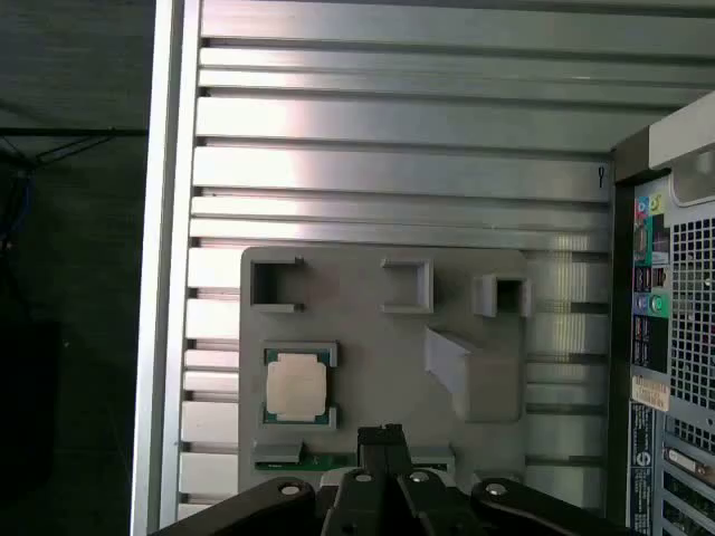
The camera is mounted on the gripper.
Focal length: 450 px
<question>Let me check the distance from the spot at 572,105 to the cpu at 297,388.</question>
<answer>About 30.6 centimetres.</answer>
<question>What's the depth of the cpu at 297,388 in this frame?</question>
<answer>Approximately 32.0 centimetres.</answer>
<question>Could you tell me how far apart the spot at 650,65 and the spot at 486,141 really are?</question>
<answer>It's about 14.5 centimetres.</answer>
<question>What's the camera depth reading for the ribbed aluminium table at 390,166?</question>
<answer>Maybe 34.6 centimetres.</answer>
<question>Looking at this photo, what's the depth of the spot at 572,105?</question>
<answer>34.9 centimetres from the camera.</answer>
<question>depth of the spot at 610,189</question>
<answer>Estimated at 33.7 centimetres.</answer>
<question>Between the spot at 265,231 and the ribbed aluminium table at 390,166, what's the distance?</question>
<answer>Around 11.0 centimetres.</answer>
